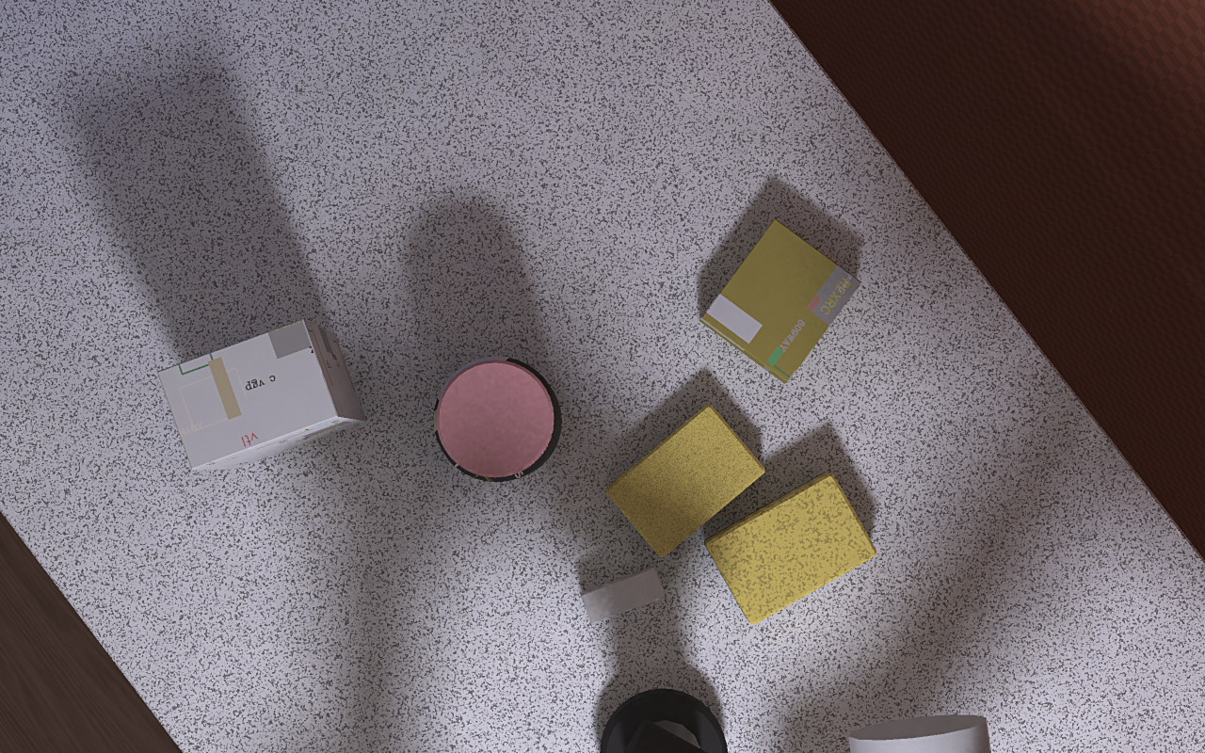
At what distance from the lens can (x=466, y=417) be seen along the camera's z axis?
1343 millimetres

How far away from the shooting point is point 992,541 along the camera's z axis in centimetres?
144.8

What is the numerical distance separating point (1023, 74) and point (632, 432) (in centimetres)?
45.8

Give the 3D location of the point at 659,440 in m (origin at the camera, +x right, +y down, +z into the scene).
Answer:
(0.040, 0.044, 1.450)

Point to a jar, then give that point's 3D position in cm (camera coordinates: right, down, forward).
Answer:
(497,419), at (-6.7, 2.8, 134.3)

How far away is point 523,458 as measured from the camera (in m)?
1.342

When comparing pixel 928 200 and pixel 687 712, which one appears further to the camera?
pixel 928 200

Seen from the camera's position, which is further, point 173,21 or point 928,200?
point 928,200

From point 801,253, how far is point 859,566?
0.220 metres

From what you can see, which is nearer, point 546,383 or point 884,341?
point 546,383

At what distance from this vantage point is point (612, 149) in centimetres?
145.8

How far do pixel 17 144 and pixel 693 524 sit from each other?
54.0 cm

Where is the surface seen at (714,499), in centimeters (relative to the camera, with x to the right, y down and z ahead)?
(7.6, 8.3, 142.0)

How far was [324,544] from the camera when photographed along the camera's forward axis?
1.447 metres

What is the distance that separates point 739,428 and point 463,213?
24.4cm

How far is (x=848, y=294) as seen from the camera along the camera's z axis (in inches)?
56.06

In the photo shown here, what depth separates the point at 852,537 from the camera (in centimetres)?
140.8

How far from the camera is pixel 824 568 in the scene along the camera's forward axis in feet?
4.618
